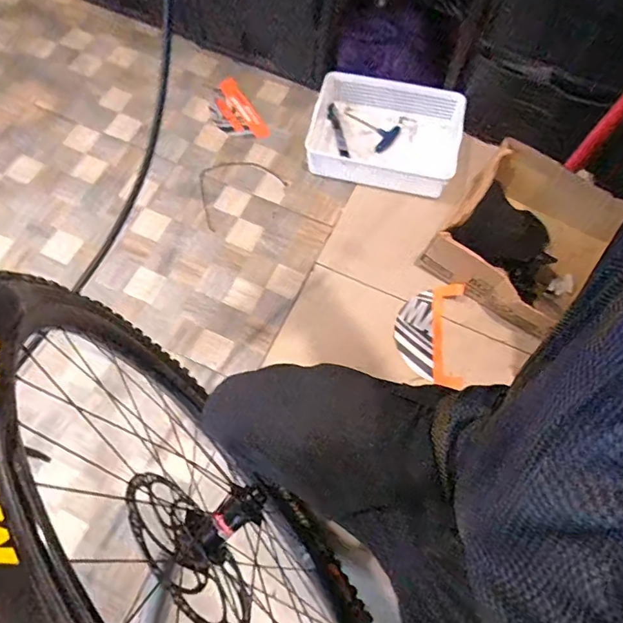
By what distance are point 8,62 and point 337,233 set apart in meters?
0.98

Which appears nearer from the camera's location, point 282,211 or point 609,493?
point 609,493

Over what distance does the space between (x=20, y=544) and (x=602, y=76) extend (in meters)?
1.07

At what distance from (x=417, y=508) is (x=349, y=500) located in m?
0.08

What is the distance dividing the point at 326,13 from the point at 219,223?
20.12 inches

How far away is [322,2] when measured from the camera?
103.1 cm

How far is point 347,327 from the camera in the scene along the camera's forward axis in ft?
3.19

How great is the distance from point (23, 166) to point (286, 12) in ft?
2.27

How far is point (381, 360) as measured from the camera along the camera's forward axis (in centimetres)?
94.8

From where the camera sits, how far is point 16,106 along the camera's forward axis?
118.4cm

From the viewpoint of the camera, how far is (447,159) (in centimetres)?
104.5

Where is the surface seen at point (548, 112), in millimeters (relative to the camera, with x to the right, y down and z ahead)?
(505, -424, 1022)

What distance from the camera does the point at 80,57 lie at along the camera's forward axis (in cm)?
121.3

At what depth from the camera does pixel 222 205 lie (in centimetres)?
107.2

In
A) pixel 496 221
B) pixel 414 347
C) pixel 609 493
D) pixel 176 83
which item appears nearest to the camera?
pixel 609 493

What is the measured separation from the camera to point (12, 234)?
3.403 ft

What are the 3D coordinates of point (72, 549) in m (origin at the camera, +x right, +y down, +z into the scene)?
(-0.397, 0.395, 0.788)

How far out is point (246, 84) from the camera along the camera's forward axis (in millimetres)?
1214

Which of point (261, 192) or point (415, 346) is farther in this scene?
point (261, 192)

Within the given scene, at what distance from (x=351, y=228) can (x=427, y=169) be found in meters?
0.20

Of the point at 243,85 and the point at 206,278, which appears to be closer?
the point at 206,278

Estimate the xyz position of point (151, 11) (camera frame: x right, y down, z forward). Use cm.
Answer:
(-41.0, -76.8, 124.6)

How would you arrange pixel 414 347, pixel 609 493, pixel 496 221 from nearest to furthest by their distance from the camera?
pixel 609 493 < pixel 414 347 < pixel 496 221
